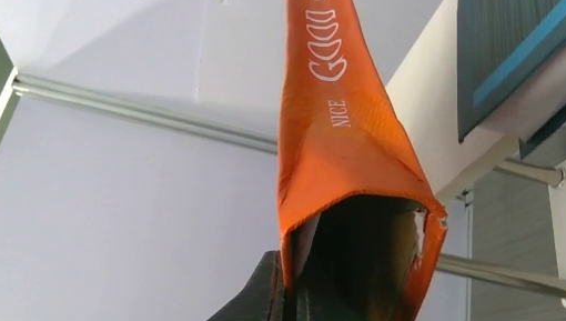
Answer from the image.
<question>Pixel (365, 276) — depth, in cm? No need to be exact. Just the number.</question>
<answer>13</answer>
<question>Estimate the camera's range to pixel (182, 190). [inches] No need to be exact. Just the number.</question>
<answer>37</answer>
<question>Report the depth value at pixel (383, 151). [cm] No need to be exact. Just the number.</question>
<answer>12</answer>
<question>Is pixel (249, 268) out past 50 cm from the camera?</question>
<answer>Yes</answer>
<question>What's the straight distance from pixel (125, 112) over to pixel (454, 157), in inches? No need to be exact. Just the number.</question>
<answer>30</answer>
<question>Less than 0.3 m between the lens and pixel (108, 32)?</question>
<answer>No</answer>
